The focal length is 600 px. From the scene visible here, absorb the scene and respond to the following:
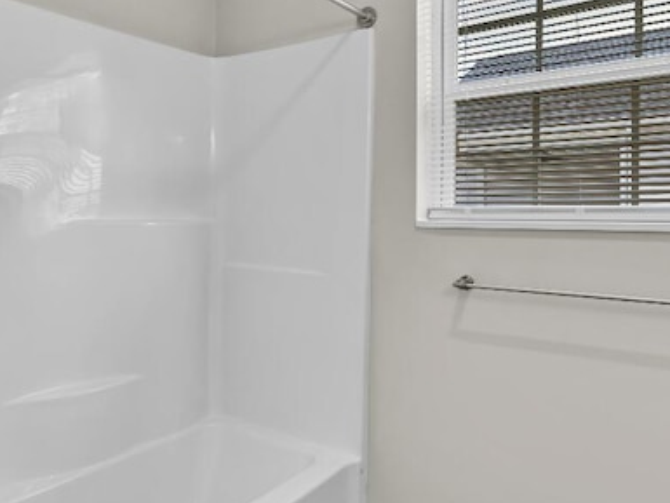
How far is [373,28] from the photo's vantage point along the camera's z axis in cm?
212

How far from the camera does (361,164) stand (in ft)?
7.04

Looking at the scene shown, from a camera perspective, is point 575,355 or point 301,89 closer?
point 575,355

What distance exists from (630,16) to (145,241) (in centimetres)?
173

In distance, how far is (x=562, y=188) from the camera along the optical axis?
1.90 metres

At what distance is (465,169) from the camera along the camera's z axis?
205 centimetres

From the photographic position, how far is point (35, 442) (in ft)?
6.06

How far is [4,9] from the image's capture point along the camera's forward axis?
66.1 inches

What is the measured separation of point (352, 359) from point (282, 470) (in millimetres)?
493

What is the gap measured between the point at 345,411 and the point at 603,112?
4.23 feet

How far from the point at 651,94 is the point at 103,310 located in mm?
1840

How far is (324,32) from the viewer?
2236 mm

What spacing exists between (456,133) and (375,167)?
0.30 m

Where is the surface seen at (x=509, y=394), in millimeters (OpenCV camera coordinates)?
(534, 444, 1980)

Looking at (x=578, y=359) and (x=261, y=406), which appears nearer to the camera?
(x=578, y=359)

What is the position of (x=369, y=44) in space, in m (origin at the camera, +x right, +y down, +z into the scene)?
(0.12, -0.73, 2.11)

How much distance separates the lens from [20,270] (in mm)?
1781

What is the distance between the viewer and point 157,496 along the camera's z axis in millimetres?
2216

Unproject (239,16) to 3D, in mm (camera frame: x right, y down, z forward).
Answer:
(-409, -1001, 2476)

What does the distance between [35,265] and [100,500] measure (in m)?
0.85
